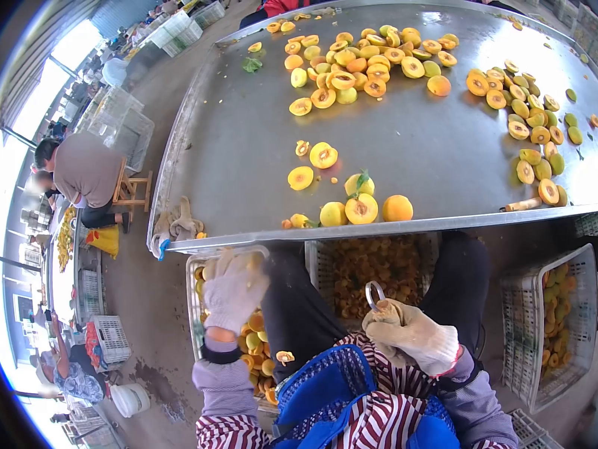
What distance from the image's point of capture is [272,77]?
68.5cm

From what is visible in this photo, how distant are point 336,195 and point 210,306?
342mm

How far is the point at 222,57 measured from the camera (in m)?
0.889

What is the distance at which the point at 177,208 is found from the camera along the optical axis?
65.2 centimetres

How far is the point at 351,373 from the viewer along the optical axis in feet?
1.045

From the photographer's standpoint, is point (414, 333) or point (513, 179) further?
point (513, 179)

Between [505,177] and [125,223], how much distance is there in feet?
6.675

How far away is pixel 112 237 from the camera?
132.4 centimetres

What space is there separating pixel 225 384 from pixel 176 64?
328.8cm

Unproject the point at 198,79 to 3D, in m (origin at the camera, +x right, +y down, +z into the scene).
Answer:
(-0.495, -0.678, 0.851)

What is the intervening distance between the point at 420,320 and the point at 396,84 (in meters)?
0.602

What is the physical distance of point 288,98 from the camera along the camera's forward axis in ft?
2.046

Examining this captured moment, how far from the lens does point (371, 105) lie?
52.6 cm

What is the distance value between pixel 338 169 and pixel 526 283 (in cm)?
70.8

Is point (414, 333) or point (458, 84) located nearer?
point (414, 333)

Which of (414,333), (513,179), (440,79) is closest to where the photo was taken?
(414,333)

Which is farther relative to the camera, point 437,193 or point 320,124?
point 320,124

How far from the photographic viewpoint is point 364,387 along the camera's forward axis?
0.940 ft

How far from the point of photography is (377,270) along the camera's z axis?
757mm

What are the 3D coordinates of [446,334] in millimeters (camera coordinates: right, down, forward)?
(179, 138, 215)

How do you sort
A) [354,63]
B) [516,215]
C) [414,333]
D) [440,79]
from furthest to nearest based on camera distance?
[354,63] → [440,79] → [516,215] → [414,333]

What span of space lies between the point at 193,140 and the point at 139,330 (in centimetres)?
132.5

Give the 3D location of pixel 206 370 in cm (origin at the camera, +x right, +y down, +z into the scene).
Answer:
(-14.9, 22.1, 28.0)
